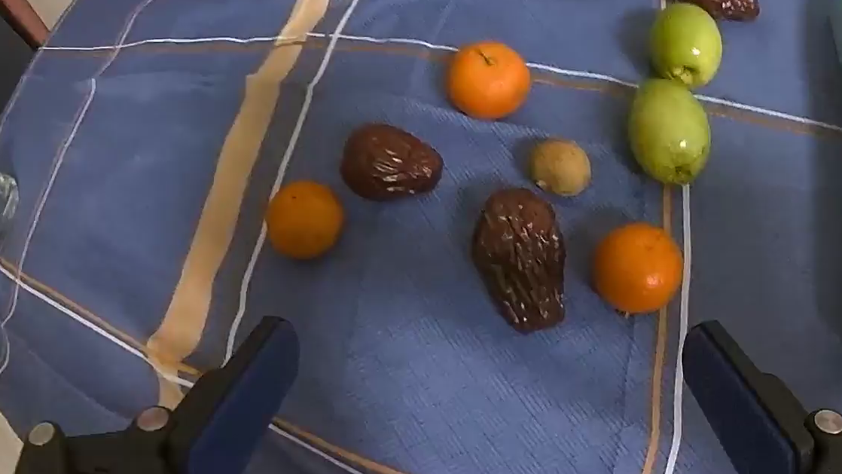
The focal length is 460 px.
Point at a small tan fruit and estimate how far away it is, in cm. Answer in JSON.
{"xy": [560, 169], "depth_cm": 19.0}
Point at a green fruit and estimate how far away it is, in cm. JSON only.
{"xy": [669, 125], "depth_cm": 18.1}
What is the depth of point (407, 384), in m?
0.173
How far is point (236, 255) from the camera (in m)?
0.203
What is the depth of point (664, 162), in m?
0.182
